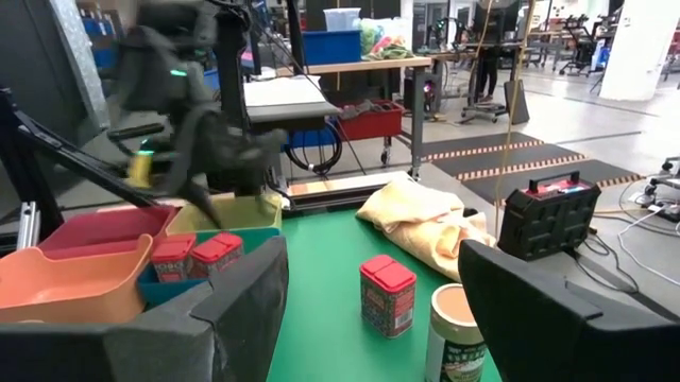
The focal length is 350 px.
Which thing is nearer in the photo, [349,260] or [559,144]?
[349,260]

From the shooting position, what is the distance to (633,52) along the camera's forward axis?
15.475 feet

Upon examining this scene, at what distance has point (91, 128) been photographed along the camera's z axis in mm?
3696

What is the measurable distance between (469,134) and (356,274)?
3959 mm

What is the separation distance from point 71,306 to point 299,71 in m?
1.217

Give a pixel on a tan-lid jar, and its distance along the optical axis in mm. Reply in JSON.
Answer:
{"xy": [459, 329], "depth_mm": 311}

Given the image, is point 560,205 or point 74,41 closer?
point 560,205

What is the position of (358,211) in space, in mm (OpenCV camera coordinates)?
(29, 39, 709)

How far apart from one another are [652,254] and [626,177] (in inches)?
47.76

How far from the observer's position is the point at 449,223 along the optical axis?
0.576 metres

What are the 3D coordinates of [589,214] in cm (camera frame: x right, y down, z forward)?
(138.1, 12.5, 191.6)

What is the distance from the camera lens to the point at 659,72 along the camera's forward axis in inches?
182.44

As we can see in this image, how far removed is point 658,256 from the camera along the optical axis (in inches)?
75.75

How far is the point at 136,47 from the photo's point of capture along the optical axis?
0.315 m

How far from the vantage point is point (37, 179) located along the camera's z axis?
58.8 centimetres

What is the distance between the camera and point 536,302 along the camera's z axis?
7.0 cm

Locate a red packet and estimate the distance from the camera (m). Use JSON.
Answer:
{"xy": [385, 295], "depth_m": 0.412}

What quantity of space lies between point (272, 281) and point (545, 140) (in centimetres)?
439.7

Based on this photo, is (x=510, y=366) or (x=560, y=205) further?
(x=560, y=205)
